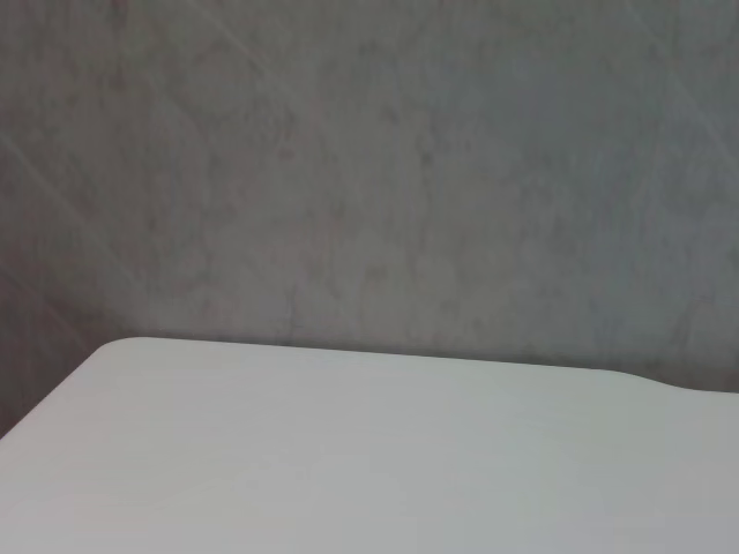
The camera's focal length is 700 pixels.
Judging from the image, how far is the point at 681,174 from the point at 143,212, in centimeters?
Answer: 37.4 centimeters
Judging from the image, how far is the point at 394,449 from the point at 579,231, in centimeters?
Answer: 20.0 centimeters
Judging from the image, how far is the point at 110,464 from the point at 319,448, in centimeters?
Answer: 11.6 centimeters
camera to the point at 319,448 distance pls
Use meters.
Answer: 0.414 meters
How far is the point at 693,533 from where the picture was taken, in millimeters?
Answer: 354 millimeters
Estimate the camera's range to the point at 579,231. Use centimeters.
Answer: 48.7 centimeters
